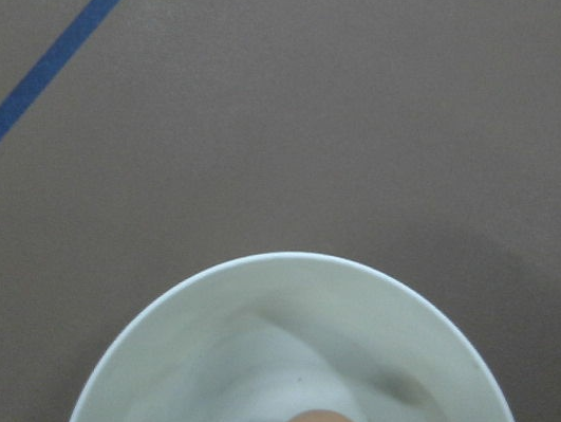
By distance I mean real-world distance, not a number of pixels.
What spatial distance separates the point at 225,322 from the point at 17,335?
0.07 meters

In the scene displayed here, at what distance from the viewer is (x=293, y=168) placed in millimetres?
193

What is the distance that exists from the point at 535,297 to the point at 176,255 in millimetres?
135

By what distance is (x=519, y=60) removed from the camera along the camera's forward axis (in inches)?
8.17

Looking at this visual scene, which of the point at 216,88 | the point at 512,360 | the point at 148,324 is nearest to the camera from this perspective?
the point at 148,324

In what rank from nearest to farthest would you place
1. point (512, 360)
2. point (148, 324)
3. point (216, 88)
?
point (148, 324), point (512, 360), point (216, 88)

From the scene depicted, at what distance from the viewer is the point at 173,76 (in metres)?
0.20

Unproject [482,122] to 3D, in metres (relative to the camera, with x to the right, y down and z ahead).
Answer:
(0.082, -0.036, 0.200)

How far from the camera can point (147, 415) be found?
0.528 ft

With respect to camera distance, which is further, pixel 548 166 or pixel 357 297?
pixel 548 166

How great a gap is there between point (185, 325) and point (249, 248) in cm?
3.8

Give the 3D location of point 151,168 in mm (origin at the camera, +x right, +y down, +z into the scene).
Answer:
(-50, -16, 192)

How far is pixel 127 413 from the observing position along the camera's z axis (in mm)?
155

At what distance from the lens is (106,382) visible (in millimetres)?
148

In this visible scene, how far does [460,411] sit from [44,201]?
165mm

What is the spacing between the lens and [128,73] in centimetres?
20.1

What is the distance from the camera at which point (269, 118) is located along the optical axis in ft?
0.65

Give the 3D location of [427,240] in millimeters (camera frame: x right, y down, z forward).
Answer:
(56, 11, 188)

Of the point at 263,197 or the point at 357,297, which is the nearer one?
the point at 357,297

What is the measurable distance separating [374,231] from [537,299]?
0.214ft

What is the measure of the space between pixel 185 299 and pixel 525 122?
0.15 metres

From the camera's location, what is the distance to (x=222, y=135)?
0.20 metres
